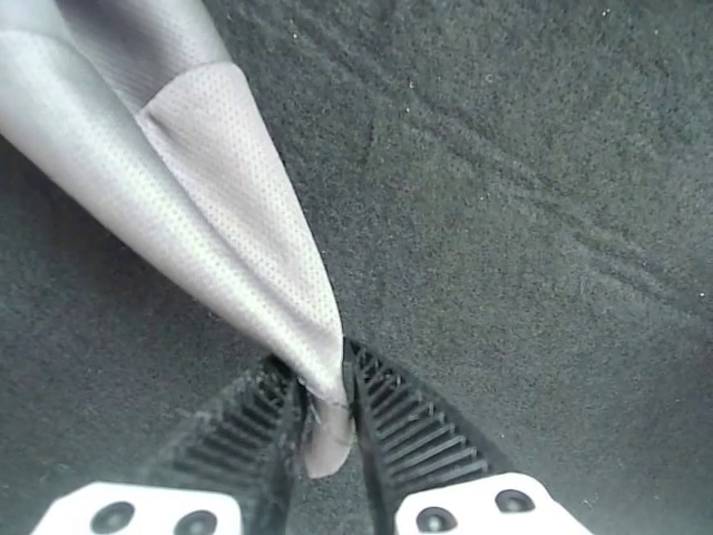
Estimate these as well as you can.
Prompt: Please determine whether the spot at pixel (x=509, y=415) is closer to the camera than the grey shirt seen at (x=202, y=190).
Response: no

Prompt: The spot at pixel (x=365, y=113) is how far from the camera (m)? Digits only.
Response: 0.159

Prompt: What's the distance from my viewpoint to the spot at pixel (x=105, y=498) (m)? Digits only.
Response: 0.074

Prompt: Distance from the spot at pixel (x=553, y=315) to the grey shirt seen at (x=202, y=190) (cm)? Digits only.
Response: 12.5

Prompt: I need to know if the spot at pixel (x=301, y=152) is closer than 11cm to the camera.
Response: no

